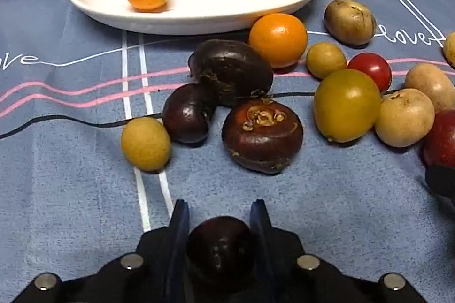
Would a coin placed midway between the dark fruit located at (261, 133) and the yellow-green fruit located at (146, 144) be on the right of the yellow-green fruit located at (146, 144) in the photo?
yes
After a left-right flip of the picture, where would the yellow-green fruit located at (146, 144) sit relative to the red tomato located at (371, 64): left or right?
right
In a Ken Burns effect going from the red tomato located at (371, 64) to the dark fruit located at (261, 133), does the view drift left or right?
left
